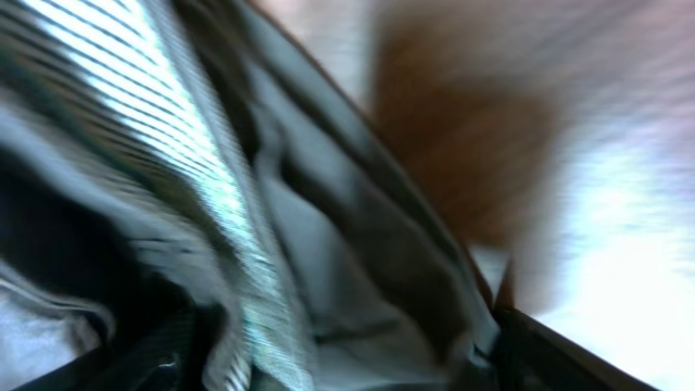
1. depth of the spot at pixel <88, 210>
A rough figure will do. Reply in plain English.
Seen from the camera, the spot at pixel <88, 210> lies at a depth of 3 inches.
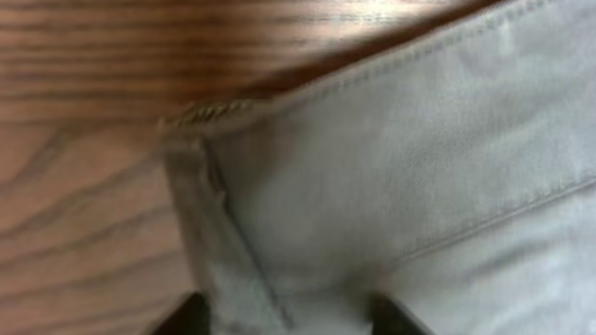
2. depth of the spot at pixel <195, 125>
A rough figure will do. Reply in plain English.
Seen from the camera, the spot at pixel <195, 125> lies at a depth of 5 inches.
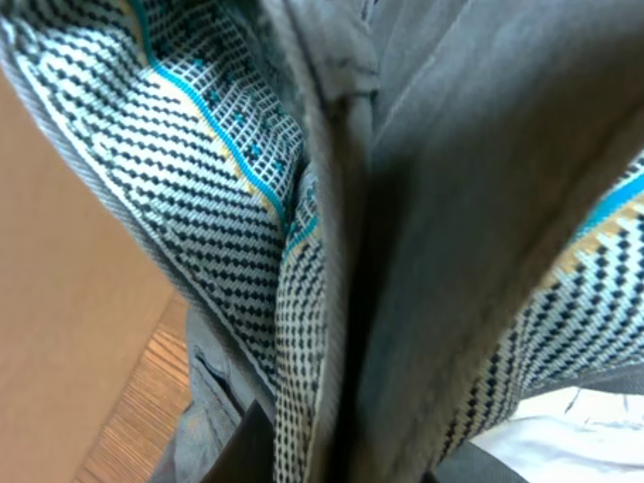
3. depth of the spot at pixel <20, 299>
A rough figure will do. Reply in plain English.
Seen from the camera, the spot at pixel <20, 299> lies at a depth of 16 inches.
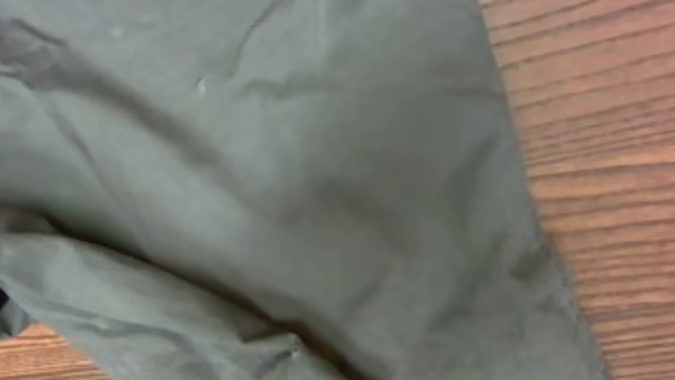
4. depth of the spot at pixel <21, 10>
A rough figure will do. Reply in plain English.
Seen from the camera, the spot at pixel <21, 10> lies at a depth of 12 inches.
